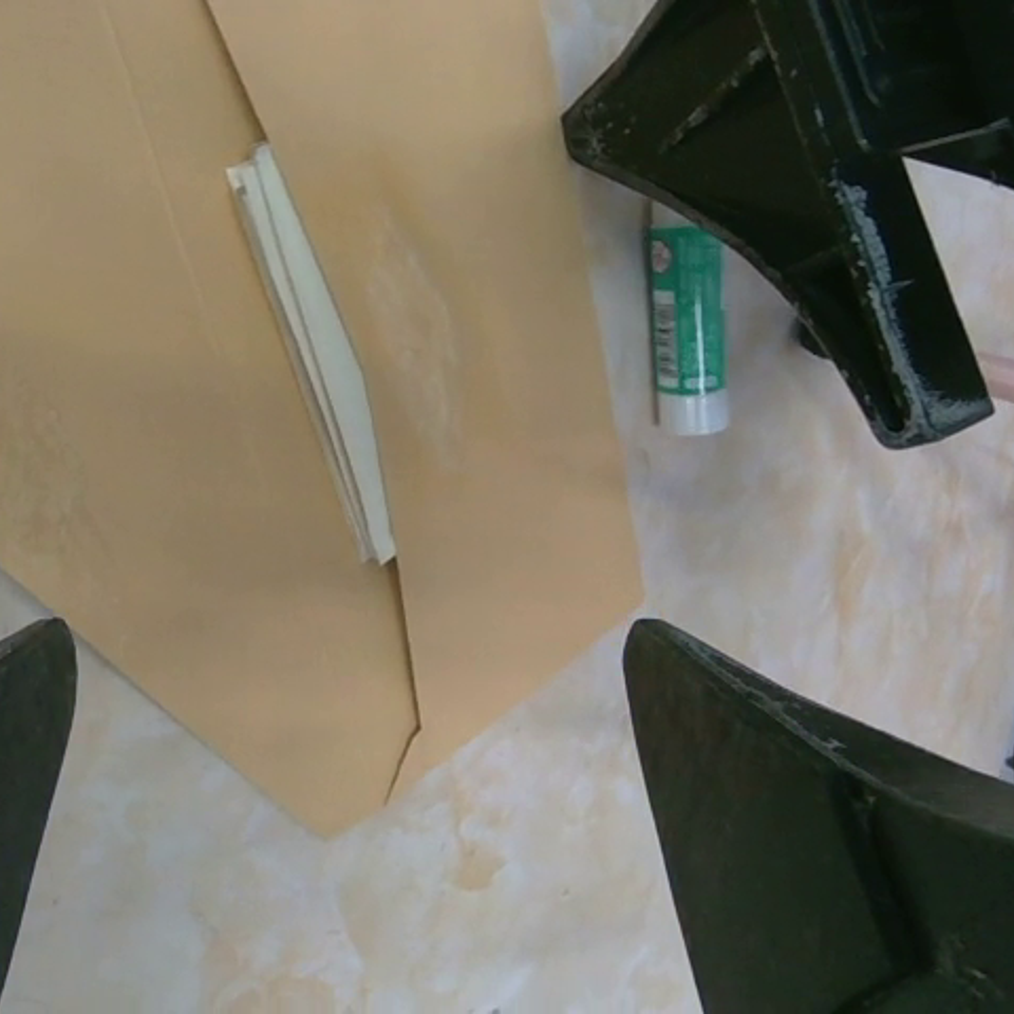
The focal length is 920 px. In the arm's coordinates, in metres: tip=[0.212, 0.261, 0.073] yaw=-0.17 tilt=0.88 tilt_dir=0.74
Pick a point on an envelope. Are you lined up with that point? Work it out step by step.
Envelope: pixel (332, 664)
Spot straight below the gripper: (185, 560)
Error right in the image ≈ 0.038 m
Error up in the image ≈ -0.032 m
Image right, in the arm's axes = (cos(yaw), sin(yaw)) = (cos(-0.17), sin(-0.17)) = (0.986, -0.169)
Image up, in the arm's axes = (-sin(yaw), cos(yaw)) = (0.169, 0.986)
Move = error right · image right + error up · image up = 0.038 · (0.986, -0.169) + (-0.032) · (0.169, 0.986) = (0.032, -0.038) m
Target = tip + move = (0.212, 0.261) + (0.032, -0.038) = (0.244, 0.223) m
Distance to move = √(0.032² + (-0.038)²) = 0.050 m
Lined up (within 0.02 m)? 0.050 ≥ 0.02, so no
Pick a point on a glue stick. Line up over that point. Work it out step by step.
Glue stick: pixel (687, 317)
Spot straight below the gripper: (185, 560)
Error right in the image ≈ 0.147 m
Error up in the image ≈ 0.052 m
Image right, in the arm's axes = (cos(yaw), sin(yaw)) = (cos(-0.17), sin(-0.17)) = (0.986, -0.169)
Image up, in the arm's axes = (-sin(yaw), cos(yaw)) = (0.169, 0.986)
Move = error right · image right + error up · image up = 0.147 · (0.986, -0.169) + 0.052 · (0.169, 0.986) = (0.154, 0.026) m
Target = tip + move = (0.212, 0.261) + (0.154, 0.026) = (0.366, 0.287) m
Distance to move = √(0.154² + 0.026²) = 0.156 m
Lined up to begin with (within 0.02 m)? 0.156 ≥ 0.02, so no
